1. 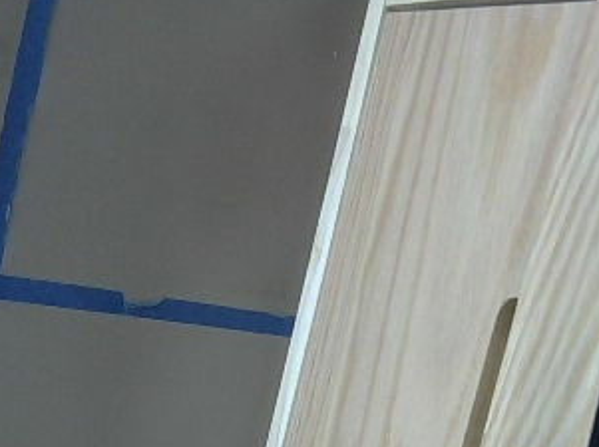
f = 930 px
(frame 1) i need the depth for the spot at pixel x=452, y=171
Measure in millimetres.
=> 312 mm
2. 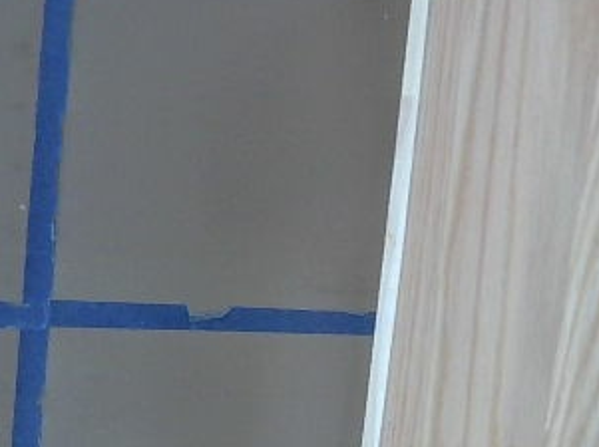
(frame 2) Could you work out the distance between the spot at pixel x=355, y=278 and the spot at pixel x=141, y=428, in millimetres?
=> 98 mm
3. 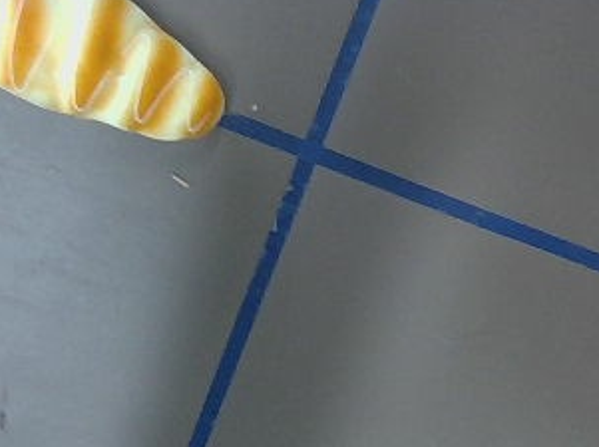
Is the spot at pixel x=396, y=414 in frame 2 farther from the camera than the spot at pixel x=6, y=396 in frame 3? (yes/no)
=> No
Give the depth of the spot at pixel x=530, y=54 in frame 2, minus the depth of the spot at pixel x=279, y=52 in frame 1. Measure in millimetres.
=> -105 mm
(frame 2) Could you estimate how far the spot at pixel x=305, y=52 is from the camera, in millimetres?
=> 344 mm
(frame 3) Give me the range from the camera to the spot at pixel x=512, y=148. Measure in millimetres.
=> 489 mm
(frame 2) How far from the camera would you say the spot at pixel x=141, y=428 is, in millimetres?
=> 345 mm
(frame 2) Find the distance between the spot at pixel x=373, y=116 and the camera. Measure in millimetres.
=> 356 mm
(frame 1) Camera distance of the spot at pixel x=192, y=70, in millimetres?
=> 371 mm
